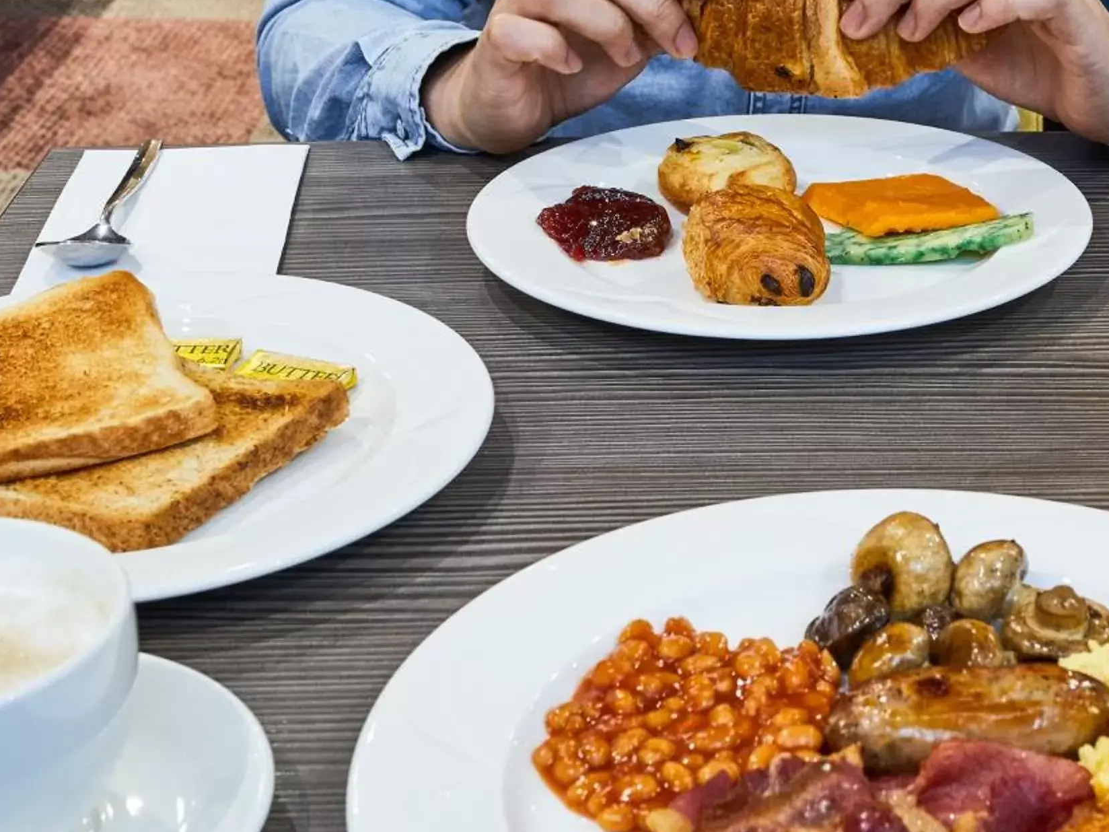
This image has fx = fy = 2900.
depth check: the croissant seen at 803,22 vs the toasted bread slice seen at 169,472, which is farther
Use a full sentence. Of the pair the croissant seen at 803,22 and the toasted bread slice seen at 169,472, the one farther out is the croissant.
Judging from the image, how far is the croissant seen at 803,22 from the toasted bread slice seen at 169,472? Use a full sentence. The croissant seen at 803,22 and the toasted bread slice seen at 169,472 sit about 340 millimetres from each other.
